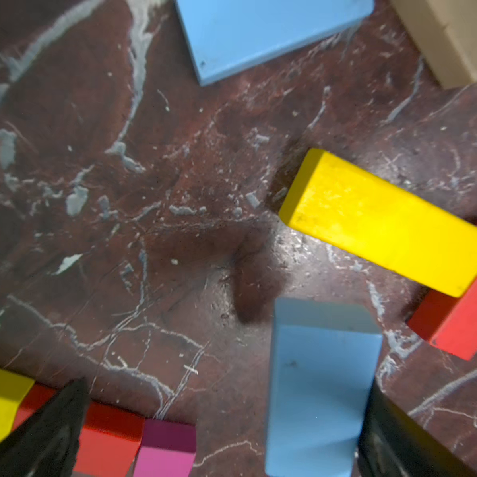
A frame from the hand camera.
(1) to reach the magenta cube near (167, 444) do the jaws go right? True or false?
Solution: False
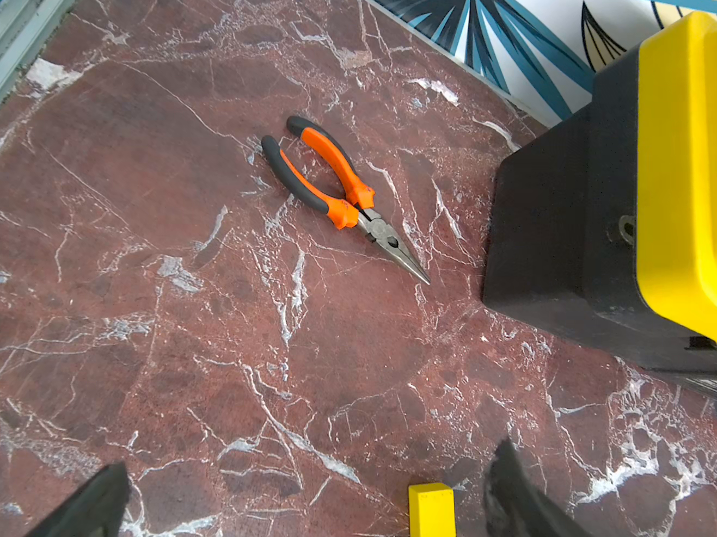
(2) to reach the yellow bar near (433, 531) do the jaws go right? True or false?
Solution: True
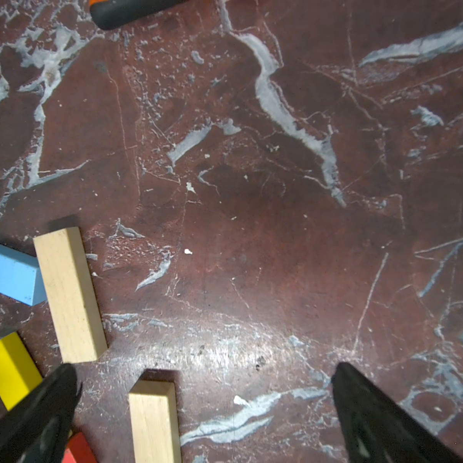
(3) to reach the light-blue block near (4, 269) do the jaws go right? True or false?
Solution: False
